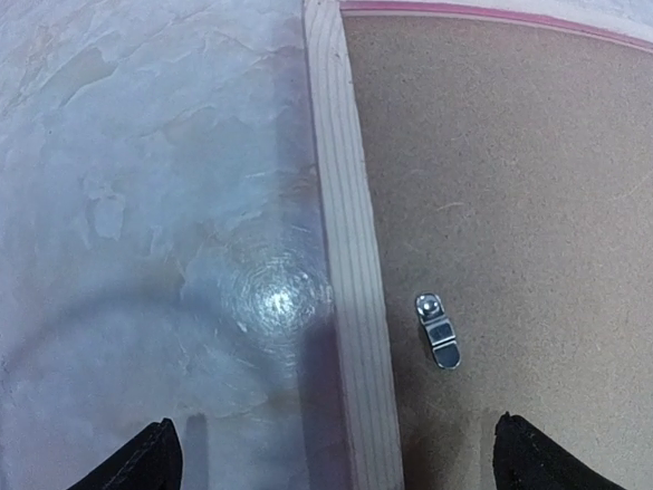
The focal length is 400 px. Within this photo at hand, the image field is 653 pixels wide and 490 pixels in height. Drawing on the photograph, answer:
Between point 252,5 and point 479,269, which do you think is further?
point 252,5

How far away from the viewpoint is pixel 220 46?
0.150 m

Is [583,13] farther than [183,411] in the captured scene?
Yes

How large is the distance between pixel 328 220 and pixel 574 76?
12.8 cm

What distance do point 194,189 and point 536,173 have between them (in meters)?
0.123

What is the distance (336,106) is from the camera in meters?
0.124

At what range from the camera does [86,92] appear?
0.144 meters

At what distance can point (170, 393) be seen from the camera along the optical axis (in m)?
0.117

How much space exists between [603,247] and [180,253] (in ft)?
0.499

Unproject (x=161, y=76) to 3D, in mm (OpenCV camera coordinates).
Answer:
(-69, -71, 146)

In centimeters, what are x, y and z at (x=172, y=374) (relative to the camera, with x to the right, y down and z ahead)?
(-5.1, 4.3, 11.9)

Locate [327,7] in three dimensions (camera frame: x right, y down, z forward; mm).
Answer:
(0, -91, 132)

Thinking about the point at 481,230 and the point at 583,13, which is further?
the point at 583,13

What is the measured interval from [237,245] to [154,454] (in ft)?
0.236

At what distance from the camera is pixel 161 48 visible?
15.0 cm

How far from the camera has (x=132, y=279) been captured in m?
0.126

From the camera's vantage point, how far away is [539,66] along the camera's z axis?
5.44 inches

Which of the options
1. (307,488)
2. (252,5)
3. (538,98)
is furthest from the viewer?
(252,5)

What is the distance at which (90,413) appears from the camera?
0.114 meters

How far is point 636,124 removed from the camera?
0.441 ft

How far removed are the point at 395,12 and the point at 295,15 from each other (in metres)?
0.045

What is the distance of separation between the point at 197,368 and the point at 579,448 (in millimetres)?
135

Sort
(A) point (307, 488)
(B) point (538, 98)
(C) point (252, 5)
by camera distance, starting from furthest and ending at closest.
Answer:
(C) point (252, 5), (B) point (538, 98), (A) point (307, 488)
